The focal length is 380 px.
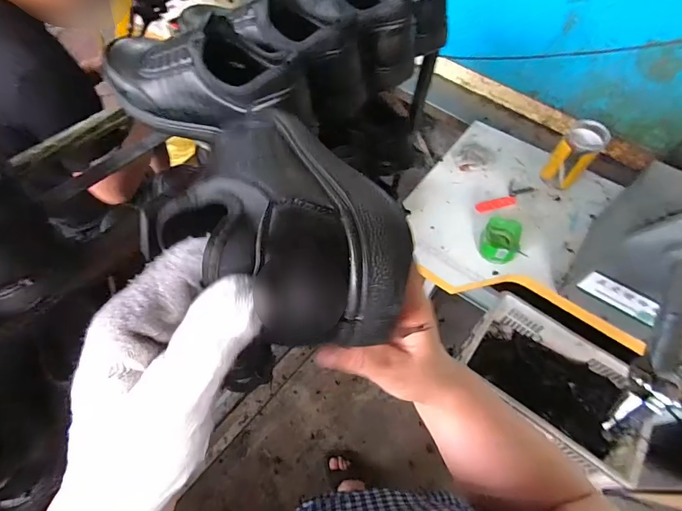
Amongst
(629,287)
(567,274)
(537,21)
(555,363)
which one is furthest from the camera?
(555,363)

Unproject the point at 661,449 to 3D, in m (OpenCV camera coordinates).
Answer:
(1.189, 0.719, 1.489)

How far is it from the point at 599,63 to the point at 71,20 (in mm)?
1426

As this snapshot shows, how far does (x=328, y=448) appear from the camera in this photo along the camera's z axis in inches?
56.24

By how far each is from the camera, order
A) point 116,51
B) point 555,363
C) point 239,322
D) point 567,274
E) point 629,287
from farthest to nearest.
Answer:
point 555,363
point 567,274
point 629,287
point 116,51
point 239,322

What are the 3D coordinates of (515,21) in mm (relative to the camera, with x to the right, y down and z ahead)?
(581, -785, 1264)

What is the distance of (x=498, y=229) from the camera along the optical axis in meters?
0.915

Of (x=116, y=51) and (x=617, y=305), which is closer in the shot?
(x=116, y=51)

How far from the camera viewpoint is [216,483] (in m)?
1.380

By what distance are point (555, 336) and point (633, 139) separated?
0.698m

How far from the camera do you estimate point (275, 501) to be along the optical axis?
1.367 meters

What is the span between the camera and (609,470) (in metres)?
1.104

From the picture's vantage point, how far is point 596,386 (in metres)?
1.316

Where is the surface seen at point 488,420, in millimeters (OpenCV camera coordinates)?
(118, 133, 315)

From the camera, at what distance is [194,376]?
0.472ft

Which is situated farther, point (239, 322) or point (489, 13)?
point (489, 13)

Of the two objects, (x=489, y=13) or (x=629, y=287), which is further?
(x=489, y=13)

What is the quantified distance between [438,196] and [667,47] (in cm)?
70.8

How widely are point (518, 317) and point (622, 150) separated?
650mm

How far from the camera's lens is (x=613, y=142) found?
4.004ft

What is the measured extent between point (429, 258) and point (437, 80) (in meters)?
0.821

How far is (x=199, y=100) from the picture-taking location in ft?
1.215

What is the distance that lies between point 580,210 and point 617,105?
0.379 meters
